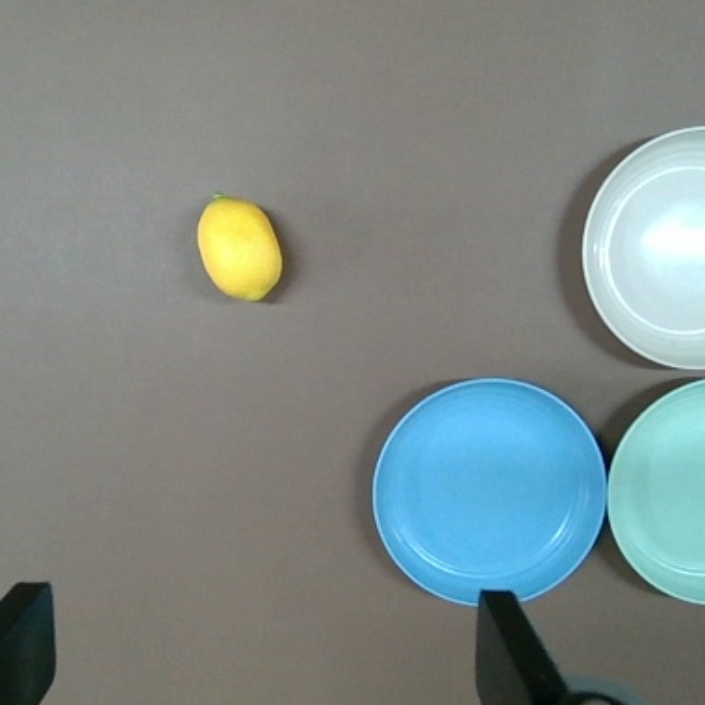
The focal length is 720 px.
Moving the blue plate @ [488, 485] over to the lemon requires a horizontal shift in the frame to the left.
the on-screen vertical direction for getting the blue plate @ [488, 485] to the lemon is up
